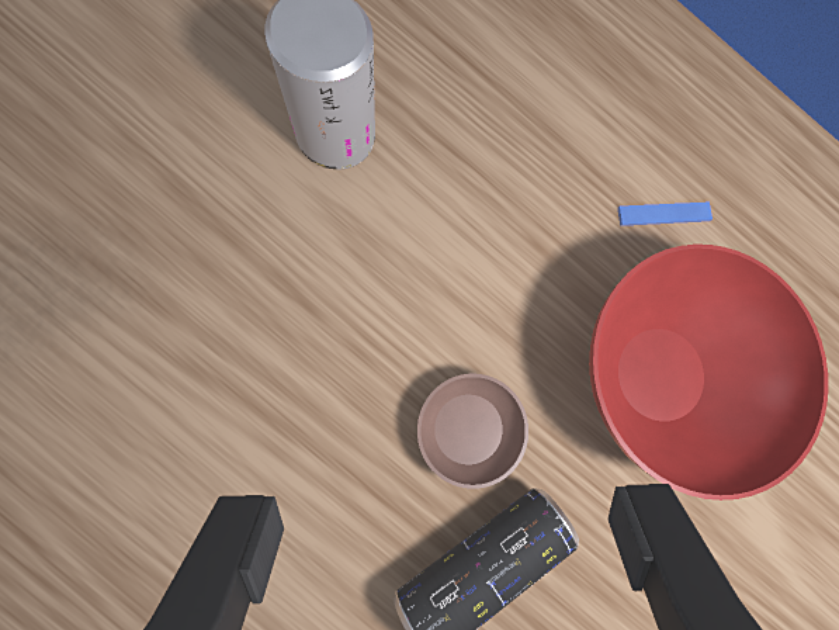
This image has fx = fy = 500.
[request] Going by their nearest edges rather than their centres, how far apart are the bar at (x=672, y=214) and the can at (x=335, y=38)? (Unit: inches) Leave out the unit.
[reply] 9
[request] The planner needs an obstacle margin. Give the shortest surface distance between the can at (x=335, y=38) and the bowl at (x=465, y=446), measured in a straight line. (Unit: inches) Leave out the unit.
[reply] 8
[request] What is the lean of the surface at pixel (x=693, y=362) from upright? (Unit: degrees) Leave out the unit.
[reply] 88
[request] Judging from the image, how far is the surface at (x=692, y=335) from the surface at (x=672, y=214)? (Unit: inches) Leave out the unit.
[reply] 4
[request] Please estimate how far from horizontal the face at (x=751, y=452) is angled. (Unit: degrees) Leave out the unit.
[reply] 57
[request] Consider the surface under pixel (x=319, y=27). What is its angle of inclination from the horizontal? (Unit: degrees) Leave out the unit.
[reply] 0
